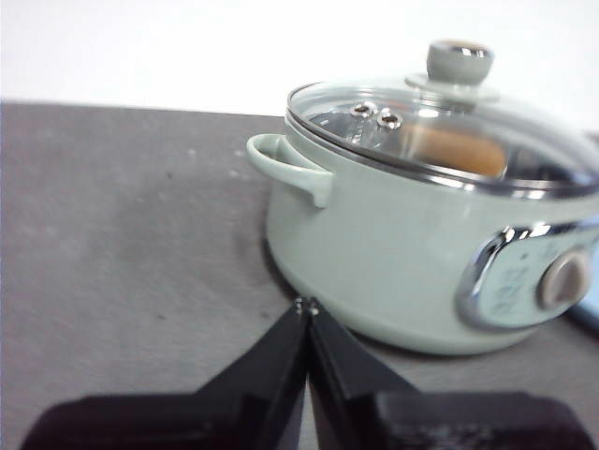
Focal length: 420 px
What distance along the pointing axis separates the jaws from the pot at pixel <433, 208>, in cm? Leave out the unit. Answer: 10.6
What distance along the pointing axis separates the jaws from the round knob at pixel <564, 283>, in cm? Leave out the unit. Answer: 10.6
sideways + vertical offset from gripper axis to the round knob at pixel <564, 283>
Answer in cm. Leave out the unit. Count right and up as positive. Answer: 15.0, -4.7
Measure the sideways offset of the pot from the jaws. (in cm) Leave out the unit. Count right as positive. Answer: 7.0
